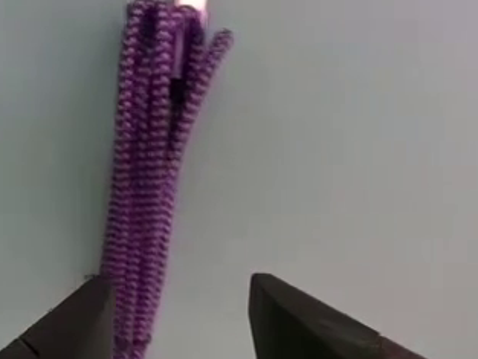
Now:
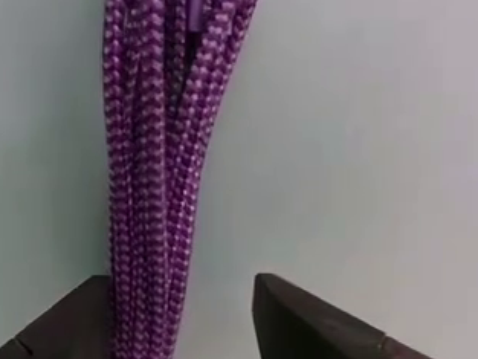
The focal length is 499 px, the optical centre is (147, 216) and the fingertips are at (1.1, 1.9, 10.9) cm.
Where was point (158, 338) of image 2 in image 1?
[146, 309]
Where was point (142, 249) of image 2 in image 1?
[138, 243]
